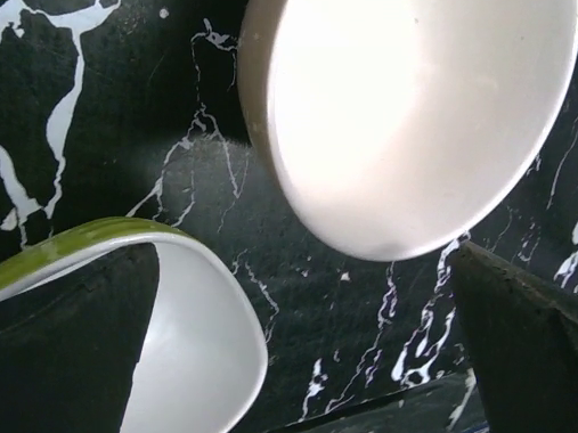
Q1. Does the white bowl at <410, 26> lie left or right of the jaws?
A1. right

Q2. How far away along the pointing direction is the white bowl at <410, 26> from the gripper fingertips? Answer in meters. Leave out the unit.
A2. 0.089

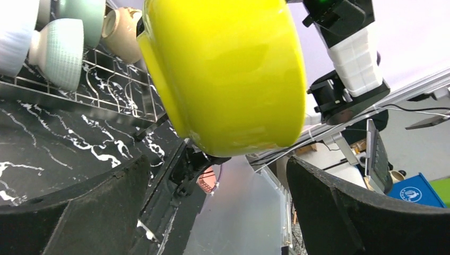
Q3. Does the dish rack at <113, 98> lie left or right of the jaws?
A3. left

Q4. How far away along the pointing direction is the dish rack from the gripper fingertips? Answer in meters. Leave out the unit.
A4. 0.288

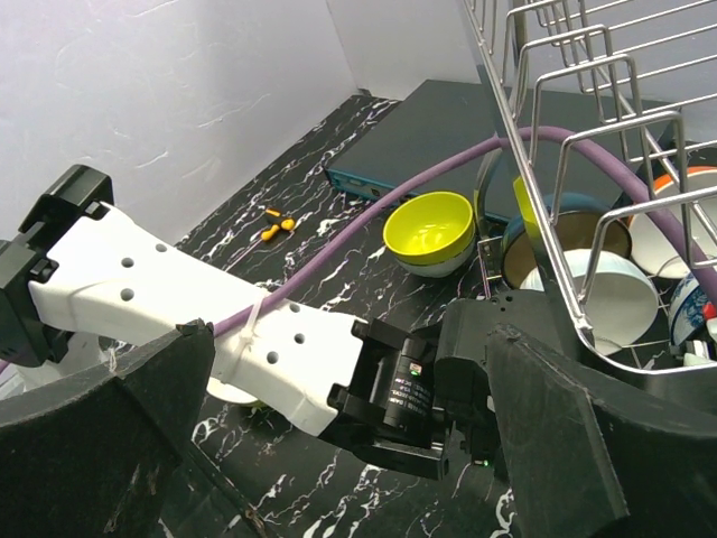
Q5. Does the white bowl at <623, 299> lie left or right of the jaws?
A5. right

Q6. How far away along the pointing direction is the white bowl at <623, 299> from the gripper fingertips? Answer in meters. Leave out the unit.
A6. 0.164

